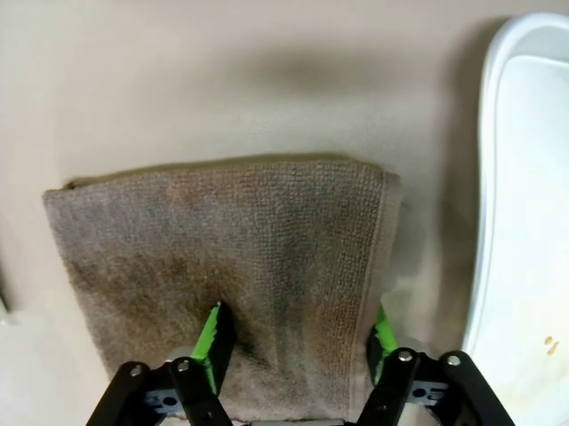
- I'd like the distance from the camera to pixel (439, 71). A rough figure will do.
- 11 centimeters, roughly.
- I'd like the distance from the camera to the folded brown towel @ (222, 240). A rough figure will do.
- 12 centimeters, roughly.
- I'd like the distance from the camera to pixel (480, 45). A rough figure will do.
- 11 centimeters, roughly.
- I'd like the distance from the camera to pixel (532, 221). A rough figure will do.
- 13 centimeters, roughly.
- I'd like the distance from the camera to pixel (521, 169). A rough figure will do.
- 12 centimeters, roughly.
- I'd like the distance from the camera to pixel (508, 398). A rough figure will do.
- 17 centimeters, roughly.
